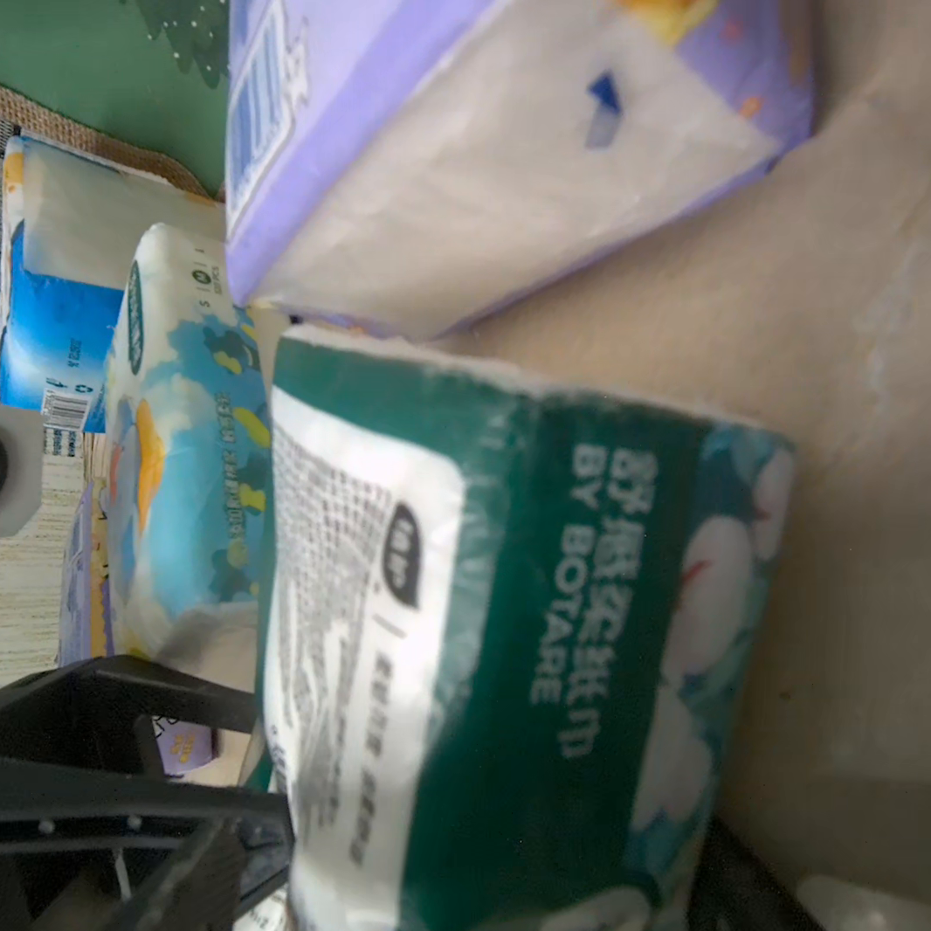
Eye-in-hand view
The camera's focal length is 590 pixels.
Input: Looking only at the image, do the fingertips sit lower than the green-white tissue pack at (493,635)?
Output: yes
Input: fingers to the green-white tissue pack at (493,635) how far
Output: approx. 56 mm
